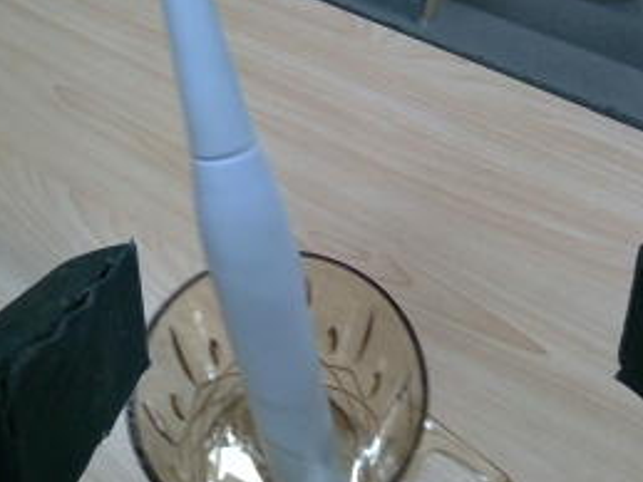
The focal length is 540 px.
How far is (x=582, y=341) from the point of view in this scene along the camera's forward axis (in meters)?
0.260

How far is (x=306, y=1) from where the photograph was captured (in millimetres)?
408

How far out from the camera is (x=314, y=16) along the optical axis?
0.398 m

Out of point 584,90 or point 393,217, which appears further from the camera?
point 584,90

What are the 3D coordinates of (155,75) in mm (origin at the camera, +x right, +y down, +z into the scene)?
(-108, -108, 353)

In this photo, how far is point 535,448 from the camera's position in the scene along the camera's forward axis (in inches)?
9.09

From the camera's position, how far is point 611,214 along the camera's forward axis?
1.004 feet

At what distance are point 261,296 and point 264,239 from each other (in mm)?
15

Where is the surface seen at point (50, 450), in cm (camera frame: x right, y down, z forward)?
(-3.2, 2.5, 6.5)

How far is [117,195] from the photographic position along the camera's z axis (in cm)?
29.7

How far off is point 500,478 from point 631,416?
2.80 inches

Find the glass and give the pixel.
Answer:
(204, 413)

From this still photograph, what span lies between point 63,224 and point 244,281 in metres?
0.197

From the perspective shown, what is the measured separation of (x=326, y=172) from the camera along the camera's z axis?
31.3 cm

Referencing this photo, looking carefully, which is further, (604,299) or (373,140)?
(373,140)

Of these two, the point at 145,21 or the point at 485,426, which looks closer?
the point at 485,426

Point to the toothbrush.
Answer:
(239,242)

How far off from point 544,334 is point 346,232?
0.368 ft

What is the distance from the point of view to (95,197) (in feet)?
0.969
